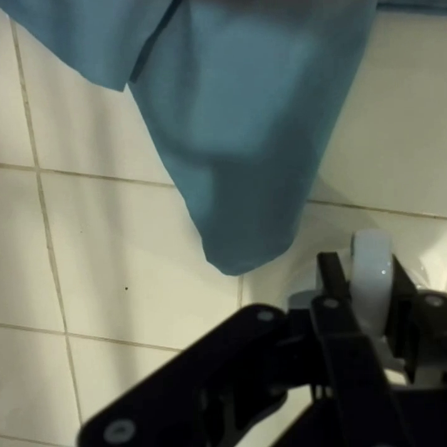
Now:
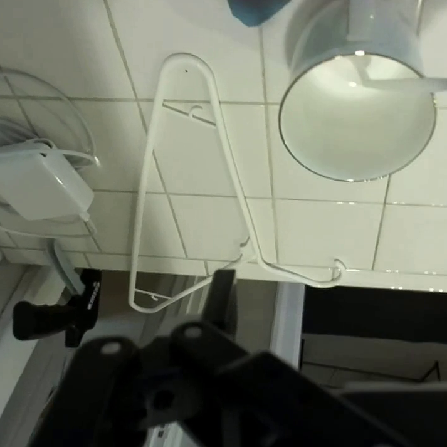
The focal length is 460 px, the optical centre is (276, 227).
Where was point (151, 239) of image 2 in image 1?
out of view
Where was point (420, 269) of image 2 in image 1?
out of view
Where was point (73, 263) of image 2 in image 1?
out of view
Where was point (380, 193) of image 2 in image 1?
out of view
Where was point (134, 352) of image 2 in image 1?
on the gripper
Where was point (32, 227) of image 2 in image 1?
out of view
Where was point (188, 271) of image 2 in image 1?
out of view
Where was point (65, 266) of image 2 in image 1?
out of view
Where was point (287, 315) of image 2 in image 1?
out of view
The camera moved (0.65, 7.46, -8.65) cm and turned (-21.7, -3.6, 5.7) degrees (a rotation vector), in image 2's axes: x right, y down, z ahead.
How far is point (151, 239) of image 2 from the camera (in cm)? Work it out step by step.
In image 1: out of view, so can't triangulate
Depth ≈ 53.6 cm
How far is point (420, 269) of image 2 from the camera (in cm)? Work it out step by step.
In image 1: out of view, so can't triangulate
Depth ≈ 51.9 cm
